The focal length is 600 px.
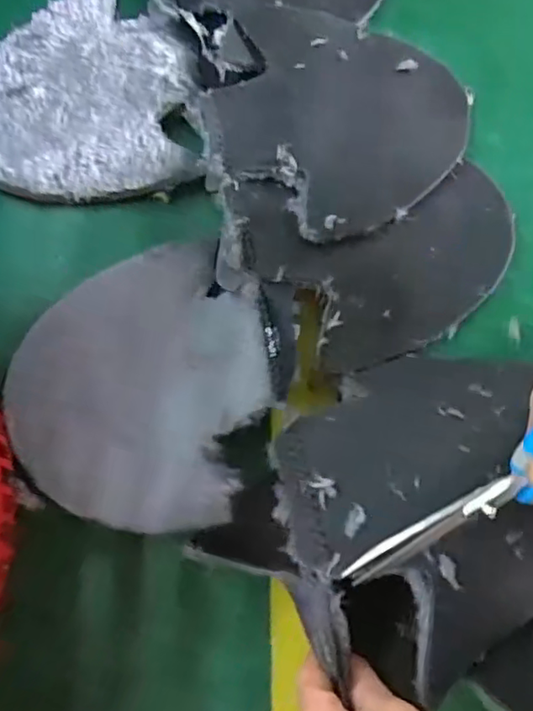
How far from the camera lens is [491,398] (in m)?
0.371

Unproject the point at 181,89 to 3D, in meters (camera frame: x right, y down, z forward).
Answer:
(-0.069, -0.215, 0.481)

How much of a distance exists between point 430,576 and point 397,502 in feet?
0.133

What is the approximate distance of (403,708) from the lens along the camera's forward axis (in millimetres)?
273

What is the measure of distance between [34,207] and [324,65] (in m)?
0.269

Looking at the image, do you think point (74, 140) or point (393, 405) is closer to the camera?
point (393, 405)

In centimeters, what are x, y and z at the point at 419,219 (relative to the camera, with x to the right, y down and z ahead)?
(11.5, -10.3, 44.5)

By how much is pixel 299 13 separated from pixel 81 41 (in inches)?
7.37

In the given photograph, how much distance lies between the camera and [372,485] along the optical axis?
0.334m

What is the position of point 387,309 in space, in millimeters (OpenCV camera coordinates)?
(87, -33, 426)

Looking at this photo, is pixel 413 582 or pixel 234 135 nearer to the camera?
pixel 413 582

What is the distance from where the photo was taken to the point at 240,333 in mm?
407

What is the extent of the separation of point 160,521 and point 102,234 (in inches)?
9.72

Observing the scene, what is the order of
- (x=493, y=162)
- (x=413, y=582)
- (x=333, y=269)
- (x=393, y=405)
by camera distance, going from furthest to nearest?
(x=493, y=162) > (x=333, y=269) > (x=393, y=405) > (x=413, y=582)

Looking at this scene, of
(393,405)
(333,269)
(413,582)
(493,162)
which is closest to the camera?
(413,582)

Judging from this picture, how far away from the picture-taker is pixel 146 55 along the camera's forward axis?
0.494m

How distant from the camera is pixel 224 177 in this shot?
1.468 ft

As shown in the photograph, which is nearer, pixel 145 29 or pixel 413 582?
pixel 413 582

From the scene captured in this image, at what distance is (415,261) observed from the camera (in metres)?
0.437

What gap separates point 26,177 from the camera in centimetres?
48.3

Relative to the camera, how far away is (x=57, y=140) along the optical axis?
0.487 meters

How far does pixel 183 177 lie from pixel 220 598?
0.310 meters
